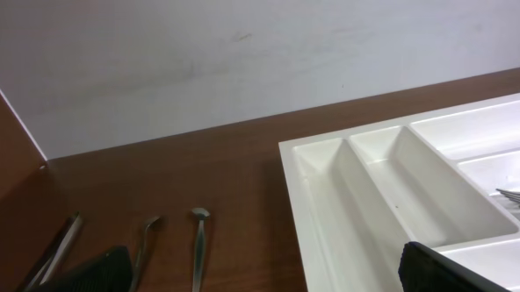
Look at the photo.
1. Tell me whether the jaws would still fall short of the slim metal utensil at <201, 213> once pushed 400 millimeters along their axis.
no
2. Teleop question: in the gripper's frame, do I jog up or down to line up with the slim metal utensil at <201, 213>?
down
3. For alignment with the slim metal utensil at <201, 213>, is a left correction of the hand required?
yes
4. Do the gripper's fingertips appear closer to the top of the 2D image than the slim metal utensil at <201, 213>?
no
